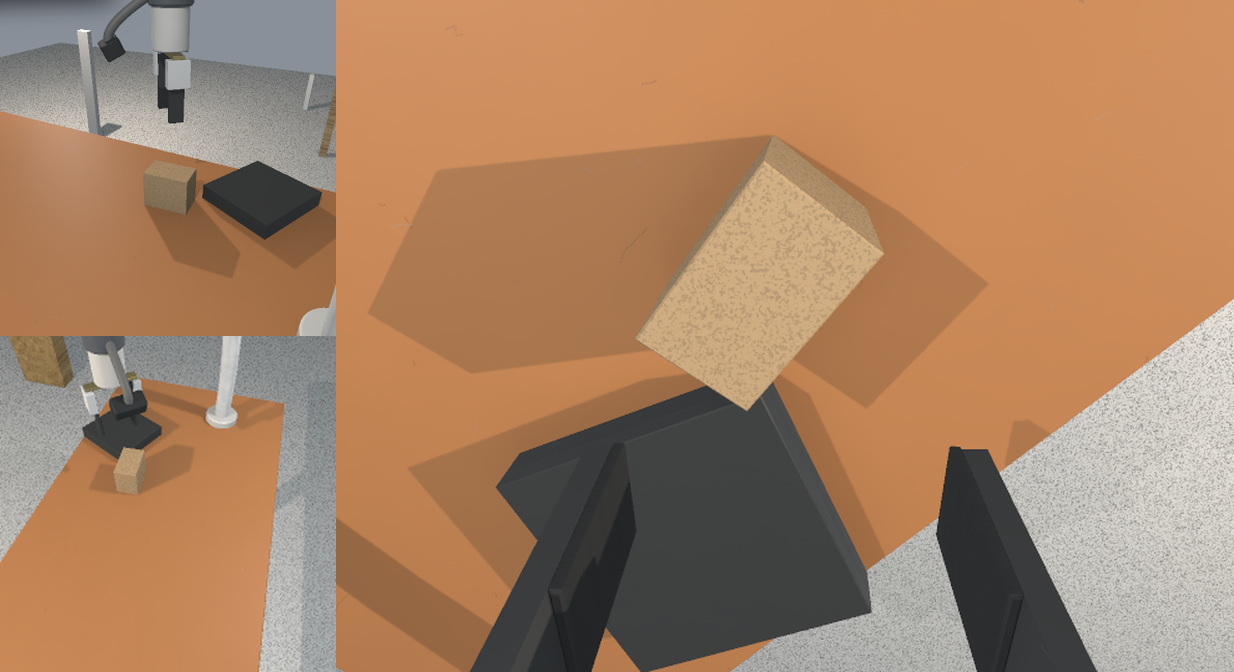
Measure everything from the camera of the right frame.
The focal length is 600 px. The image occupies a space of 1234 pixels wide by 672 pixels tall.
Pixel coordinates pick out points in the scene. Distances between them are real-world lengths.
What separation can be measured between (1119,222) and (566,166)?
0.820 feet

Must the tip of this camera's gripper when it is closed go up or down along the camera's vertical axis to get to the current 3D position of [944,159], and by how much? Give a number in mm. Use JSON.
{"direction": "up", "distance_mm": 110}

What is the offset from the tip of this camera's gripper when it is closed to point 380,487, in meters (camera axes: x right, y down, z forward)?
(-0.237, 0.056, 0.223)

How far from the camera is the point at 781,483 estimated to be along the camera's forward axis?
300 mm

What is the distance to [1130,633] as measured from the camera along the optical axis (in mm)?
1576

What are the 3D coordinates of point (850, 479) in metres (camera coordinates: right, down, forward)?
(0.037, 0.081, 0.336)

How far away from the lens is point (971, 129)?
25.4cm

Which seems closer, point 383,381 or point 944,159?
point 944,159

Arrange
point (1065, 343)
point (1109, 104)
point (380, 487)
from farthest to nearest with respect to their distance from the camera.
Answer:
point (380, 487)
point (1065, 343)
point (1109, 104)

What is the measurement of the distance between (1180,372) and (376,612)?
1.39 metres

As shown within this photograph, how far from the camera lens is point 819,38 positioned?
0.24 metres

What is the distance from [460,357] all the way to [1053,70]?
0.31 m

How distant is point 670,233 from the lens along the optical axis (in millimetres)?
277

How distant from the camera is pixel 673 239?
0.28 metres

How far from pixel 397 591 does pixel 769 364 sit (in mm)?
331

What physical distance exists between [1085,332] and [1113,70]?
0.12m

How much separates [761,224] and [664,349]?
2.42 inches

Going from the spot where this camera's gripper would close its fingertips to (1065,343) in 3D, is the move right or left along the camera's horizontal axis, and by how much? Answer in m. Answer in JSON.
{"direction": "right", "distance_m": 0.139}

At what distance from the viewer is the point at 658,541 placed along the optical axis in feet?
1.05

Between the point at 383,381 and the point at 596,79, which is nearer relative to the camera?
the point at 596,79

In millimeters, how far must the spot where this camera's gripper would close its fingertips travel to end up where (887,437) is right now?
206

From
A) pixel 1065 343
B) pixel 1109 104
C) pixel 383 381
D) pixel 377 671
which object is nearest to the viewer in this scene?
pixel 1109 104

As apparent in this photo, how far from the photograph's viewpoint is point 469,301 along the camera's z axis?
0.29m

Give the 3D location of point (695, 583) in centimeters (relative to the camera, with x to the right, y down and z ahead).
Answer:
(-5.0, 13.9, 33.2)

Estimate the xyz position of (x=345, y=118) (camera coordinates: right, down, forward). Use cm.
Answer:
(-19.1, -9.5, 25.9)

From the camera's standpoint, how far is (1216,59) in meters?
0.24
